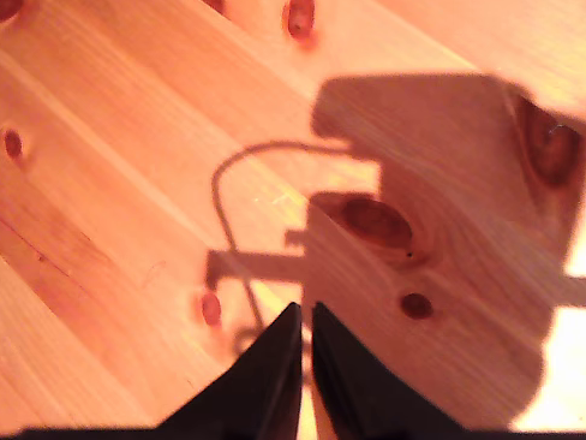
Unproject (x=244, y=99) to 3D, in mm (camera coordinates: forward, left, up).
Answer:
(282, 25, 63)

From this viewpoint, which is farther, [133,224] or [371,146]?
[133,224]

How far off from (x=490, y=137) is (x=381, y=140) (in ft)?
0.160

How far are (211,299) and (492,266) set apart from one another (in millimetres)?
139

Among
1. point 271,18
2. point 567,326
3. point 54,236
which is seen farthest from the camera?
point 54,236

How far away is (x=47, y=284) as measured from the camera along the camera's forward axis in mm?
319

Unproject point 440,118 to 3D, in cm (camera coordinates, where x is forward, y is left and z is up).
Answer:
(24.9, -6.7, 4.7)

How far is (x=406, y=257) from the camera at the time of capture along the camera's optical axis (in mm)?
253

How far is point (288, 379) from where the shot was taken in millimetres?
100

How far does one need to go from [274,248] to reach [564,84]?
0.151 m

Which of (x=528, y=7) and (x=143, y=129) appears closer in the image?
(x=528, y=7)

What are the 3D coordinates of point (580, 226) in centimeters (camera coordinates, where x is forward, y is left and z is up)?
(22.9, -12.0, -0.3)

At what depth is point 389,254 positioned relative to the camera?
0.255m

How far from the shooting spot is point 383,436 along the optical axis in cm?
6.6

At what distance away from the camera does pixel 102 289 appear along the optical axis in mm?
307

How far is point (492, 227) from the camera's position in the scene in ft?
0.790

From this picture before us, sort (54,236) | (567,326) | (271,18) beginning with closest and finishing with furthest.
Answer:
(567,326) → (271,18) → (54,236)

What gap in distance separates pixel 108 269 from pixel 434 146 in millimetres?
187

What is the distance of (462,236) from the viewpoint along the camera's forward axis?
0.803ft

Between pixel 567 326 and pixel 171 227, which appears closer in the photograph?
pixel 567 326

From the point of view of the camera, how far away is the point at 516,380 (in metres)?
0.236

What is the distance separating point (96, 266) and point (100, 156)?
6.2cm

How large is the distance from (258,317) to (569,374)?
0.141 meters
